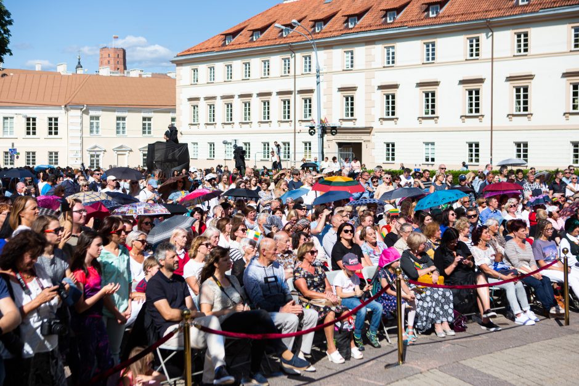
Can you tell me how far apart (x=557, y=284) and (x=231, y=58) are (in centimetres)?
4930

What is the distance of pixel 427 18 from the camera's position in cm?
4706

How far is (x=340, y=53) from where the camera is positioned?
51.1 meters

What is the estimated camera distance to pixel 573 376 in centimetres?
806

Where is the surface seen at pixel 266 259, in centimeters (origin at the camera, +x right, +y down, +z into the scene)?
(-29, 83, 860)

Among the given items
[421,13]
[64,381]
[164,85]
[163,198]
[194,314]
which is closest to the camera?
[64,381]

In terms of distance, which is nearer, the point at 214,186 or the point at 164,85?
the point at 214,186

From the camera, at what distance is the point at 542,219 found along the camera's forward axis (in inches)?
529

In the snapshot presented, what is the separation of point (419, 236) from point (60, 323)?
5515mm

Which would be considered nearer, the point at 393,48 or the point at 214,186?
the point at 214,186

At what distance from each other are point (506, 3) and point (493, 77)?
4.89 metres

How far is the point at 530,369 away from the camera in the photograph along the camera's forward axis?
8312 millimetres

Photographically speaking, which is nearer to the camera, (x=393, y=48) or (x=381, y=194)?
(x=381, y=194)

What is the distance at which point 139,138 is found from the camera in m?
72.8

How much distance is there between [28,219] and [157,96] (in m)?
68.4

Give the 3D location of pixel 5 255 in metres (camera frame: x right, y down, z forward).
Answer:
(-2.37, 0.52, 5.72)

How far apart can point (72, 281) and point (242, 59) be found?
5217 centimetres

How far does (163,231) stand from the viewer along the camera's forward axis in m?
11.2

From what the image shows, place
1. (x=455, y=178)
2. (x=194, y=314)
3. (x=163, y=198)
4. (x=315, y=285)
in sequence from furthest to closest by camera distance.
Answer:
1. (x=455, y=178)
2. (x=163, y=198)
3. (x=315, y=285)
4. (x=194, y=314)

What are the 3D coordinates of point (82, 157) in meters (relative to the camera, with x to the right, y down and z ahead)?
(-21.11, -3.59, 70.19)

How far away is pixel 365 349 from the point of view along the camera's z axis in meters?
9.18

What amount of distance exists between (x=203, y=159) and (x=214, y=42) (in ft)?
33.7

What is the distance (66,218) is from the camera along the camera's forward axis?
9.64m
